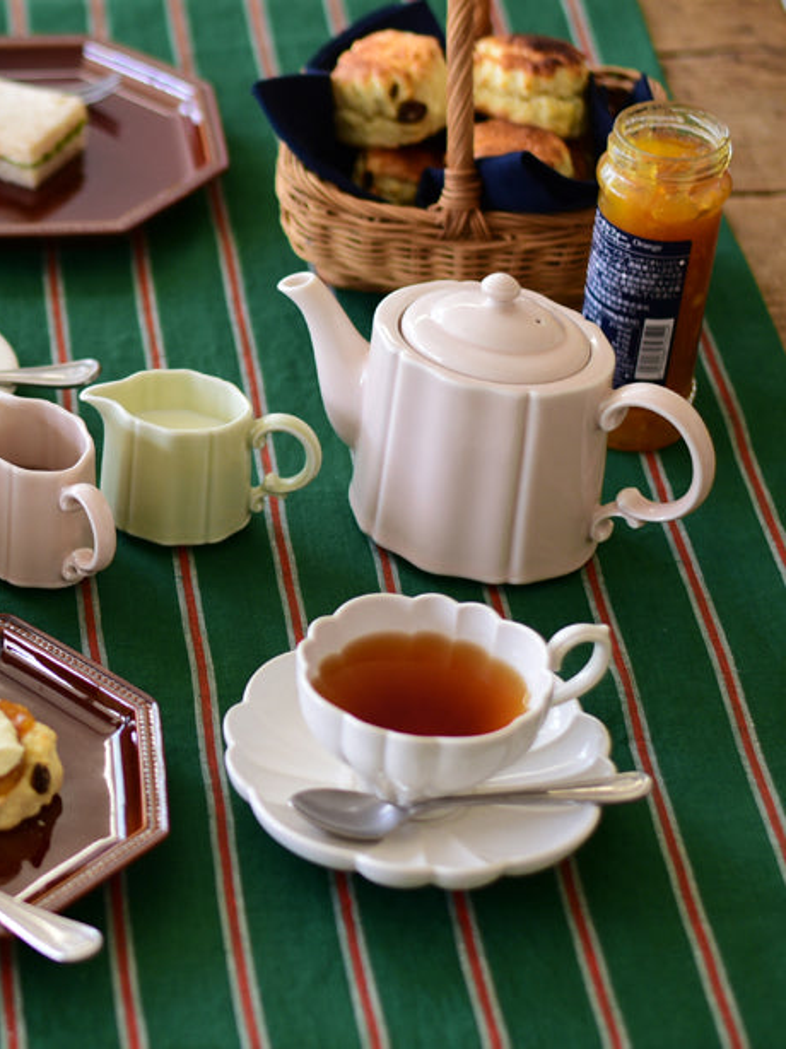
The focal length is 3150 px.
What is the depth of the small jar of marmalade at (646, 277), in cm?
147.4
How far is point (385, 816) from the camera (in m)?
1.28
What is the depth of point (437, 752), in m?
1.29
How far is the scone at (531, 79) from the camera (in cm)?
160.6
